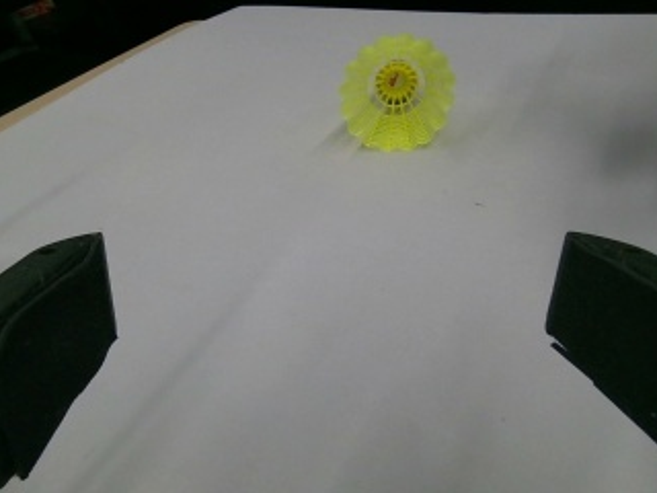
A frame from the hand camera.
- Not the length, the width: how wide is the shuttlecock at (397, 87) (centimetres)?
- 6.5 cm
